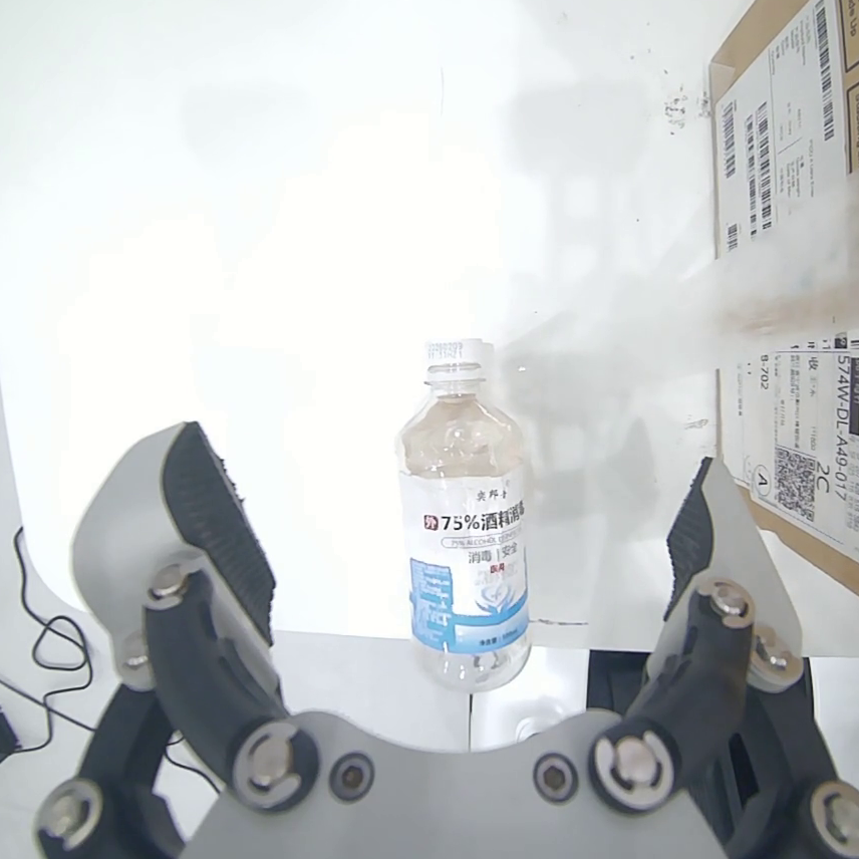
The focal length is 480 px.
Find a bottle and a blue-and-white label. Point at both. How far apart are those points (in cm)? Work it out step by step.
Bottle: at (461, 455), depth ~ 22.8 cm
Blue-and-white label: at (465, 528), depth ~ 22.8 cm
Gap in the image plane ~ 3.5 cm
Depth gap = 22.8 - 22.8 = 0.0 cm
Total distance = sqrt(gap in the image plane**2 + depth gap**2) = sqrt(3.5**2 + 0.0**2) = 3.5 cm
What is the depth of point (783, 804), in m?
0.065
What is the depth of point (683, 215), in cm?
25.2
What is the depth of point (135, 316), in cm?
28.1
